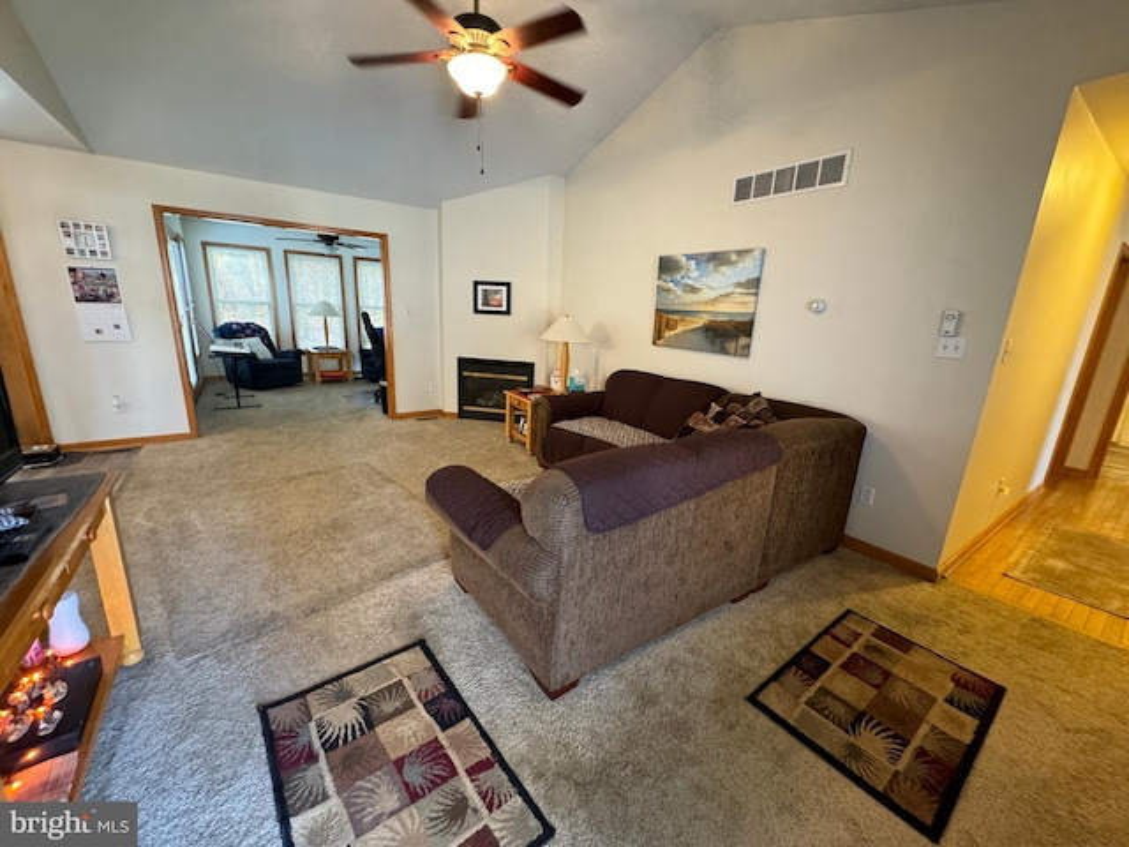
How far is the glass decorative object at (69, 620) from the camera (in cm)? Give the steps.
Edges: (69, 591), (69, 656)
Physical size ≈ 21.2 cm
Size in pixels = 656 - 591 = 65 px
Focal length ≈ 450 px
Distance from the camera = focal length * physical size / size in pixels = 450 * 21.2 / 65 = 146.8 cm
